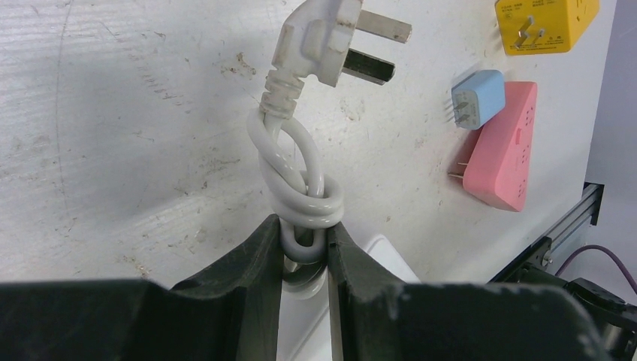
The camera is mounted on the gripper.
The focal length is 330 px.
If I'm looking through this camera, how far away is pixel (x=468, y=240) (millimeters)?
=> approx. 400 millimeters
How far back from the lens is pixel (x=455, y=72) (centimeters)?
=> approx. 30.3 centimeters
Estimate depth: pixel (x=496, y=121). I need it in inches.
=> approx. 12.8 inches
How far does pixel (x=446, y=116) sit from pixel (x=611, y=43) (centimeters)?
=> approx. 46.5 centimeters
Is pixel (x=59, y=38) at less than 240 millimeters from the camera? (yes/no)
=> yes
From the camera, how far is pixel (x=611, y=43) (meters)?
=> approx. 0.539 meters
